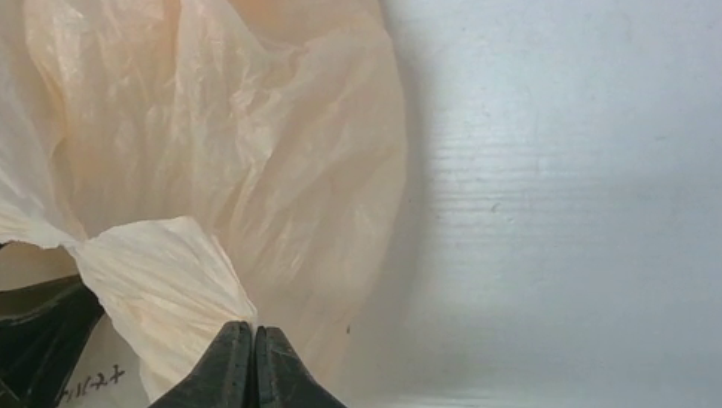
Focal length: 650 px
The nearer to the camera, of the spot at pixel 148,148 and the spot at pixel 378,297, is the spot at pixel 148,148.
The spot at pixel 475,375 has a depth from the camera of 0.276 m.
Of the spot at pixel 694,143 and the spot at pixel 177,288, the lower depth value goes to the spot at pixel 177,288.
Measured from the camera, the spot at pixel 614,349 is 0.263 m away.
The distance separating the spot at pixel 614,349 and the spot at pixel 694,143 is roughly 0.083 m.
